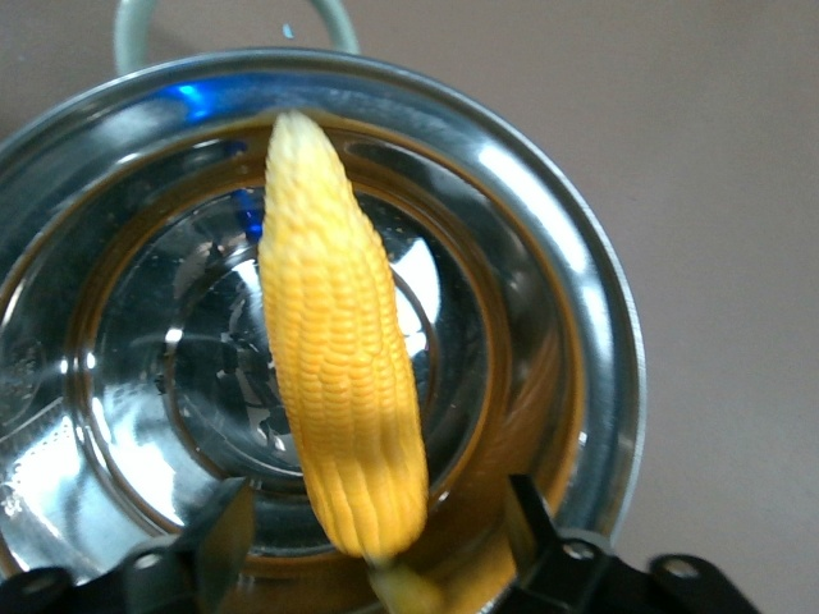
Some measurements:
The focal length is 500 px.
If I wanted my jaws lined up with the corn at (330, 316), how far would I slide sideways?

left 1.4 centimeters

